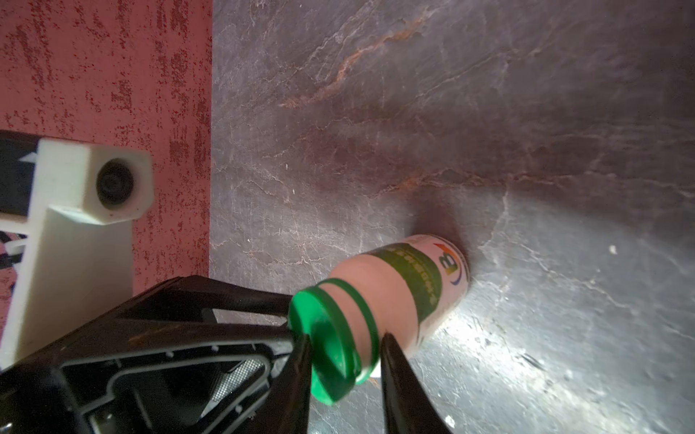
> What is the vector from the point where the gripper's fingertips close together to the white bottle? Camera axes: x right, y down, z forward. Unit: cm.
(2.4, -1.7, 1.7)
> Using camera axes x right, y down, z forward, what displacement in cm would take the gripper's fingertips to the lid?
(-1.0, -1.1, 0.2)
